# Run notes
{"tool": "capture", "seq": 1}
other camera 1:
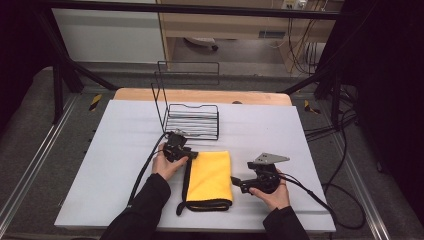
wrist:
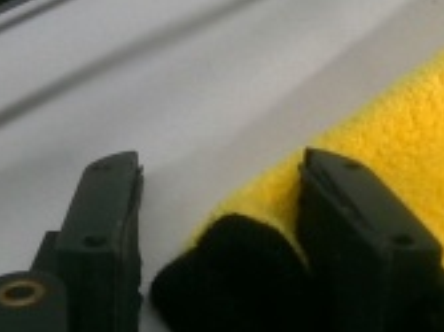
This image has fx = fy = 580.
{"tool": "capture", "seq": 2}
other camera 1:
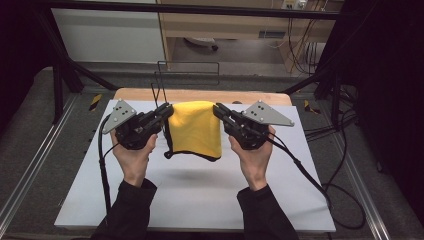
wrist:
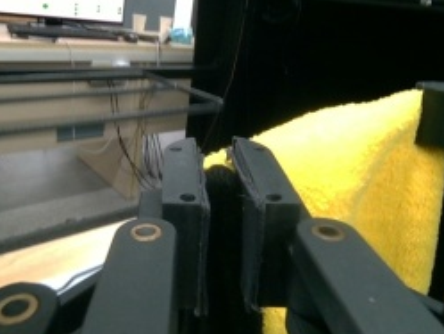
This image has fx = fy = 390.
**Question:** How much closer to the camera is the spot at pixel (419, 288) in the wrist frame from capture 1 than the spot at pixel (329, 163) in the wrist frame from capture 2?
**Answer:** 6 cm.

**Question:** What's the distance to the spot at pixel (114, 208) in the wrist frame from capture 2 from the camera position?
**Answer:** 177 cm.

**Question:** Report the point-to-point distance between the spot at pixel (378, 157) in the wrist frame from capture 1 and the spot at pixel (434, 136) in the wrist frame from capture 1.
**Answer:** 1 cm.

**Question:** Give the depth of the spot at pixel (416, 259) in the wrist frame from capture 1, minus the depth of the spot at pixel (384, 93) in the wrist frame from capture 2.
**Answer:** -121 cm.

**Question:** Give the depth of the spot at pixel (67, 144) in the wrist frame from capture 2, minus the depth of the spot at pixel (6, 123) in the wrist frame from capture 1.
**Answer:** 142 cm.

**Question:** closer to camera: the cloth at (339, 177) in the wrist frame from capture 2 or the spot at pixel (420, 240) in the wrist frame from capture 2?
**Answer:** The cloth at (339, 177) in the wrist frame from capture 2.

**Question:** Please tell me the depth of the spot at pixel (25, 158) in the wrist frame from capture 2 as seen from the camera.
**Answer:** 205 cm.

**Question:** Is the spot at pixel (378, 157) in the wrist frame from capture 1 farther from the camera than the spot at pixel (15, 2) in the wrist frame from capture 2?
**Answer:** No.

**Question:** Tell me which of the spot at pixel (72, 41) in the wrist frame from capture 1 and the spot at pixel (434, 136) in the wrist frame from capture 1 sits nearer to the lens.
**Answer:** The spot at pixel (434, 136) in the wrist frame from capture 1.

